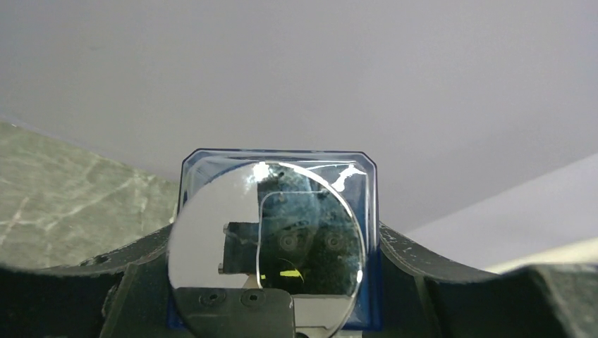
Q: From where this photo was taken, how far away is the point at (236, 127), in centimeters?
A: That's 55.3 cm.
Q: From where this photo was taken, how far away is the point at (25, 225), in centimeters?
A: That's 44.1 cm.
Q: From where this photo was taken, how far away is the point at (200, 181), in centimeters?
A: That's 10.7 cm.
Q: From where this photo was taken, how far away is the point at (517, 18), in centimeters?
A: That's 42.0 cm.
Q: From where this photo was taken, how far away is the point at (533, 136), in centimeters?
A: That's 62.0 cm.
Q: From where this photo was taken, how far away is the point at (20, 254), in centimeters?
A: That's 42.2 cm.
